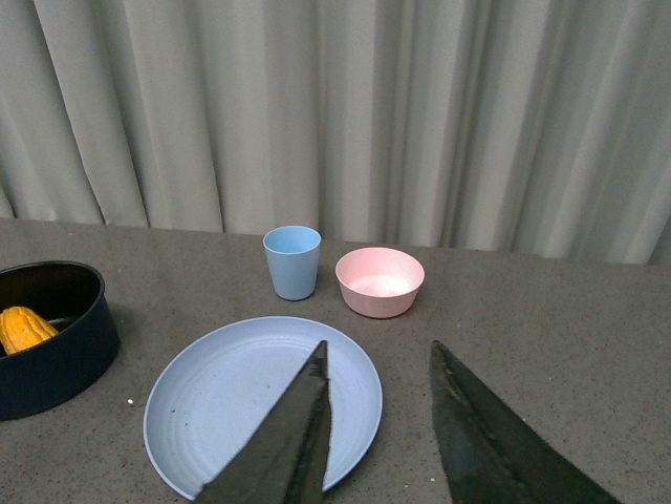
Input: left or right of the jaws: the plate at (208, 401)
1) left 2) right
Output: 1)
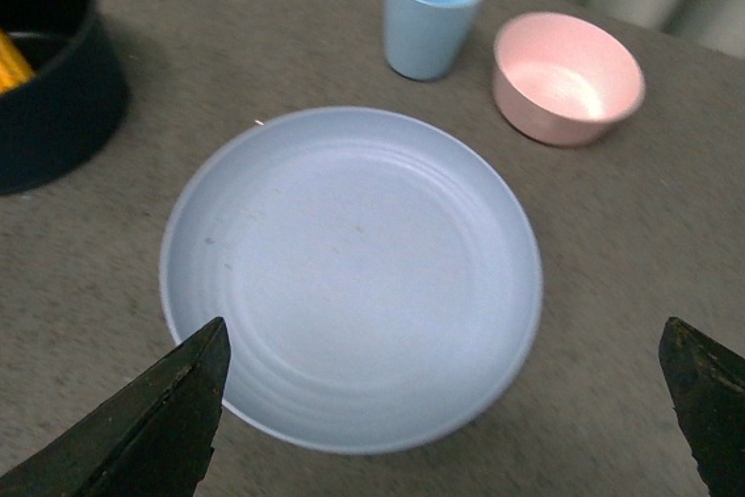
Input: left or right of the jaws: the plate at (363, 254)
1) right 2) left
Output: 2)
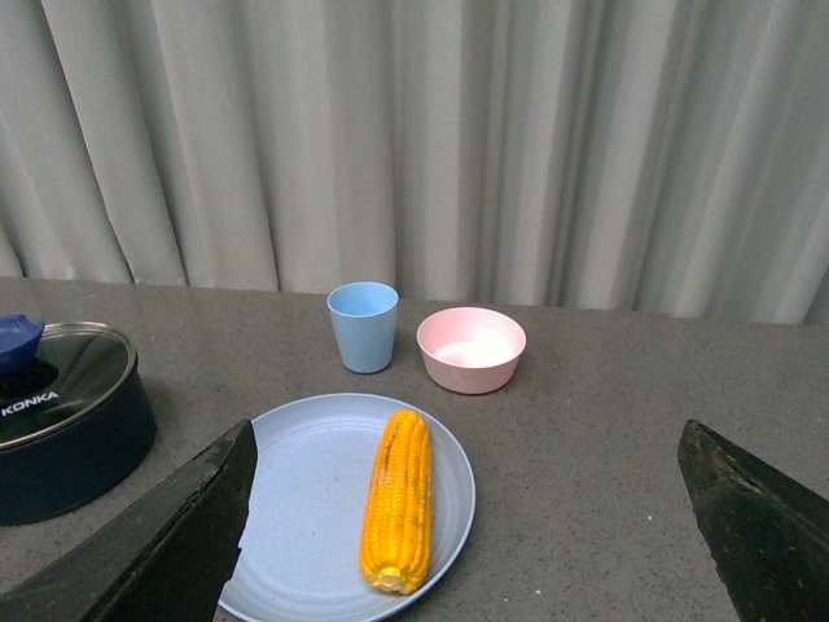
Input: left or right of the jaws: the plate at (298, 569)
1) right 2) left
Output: 2)
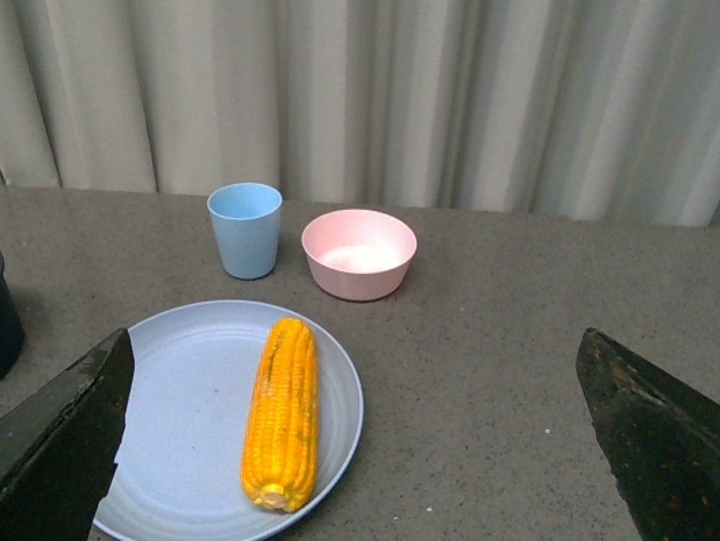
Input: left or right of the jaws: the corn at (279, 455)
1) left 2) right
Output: 1)
